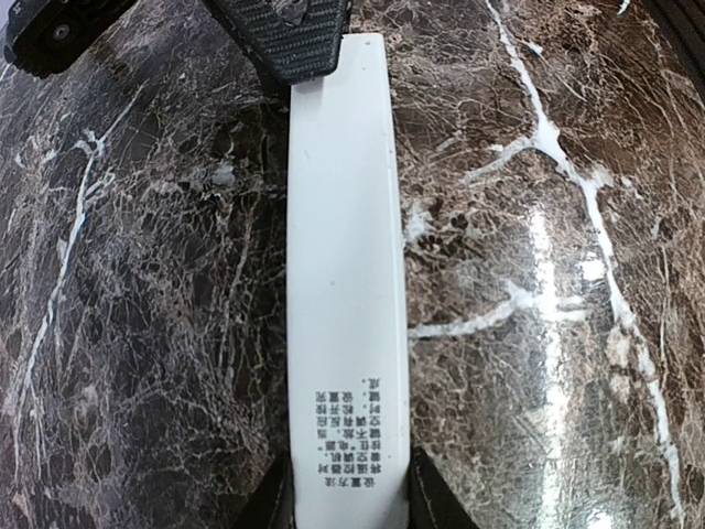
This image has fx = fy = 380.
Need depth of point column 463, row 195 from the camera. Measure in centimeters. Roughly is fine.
13 cm

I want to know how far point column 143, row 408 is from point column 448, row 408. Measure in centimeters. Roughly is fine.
11 cm

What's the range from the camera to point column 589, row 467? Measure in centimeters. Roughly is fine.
9 cm

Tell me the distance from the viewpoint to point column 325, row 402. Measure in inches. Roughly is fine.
3 in

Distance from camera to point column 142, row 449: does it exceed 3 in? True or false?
true

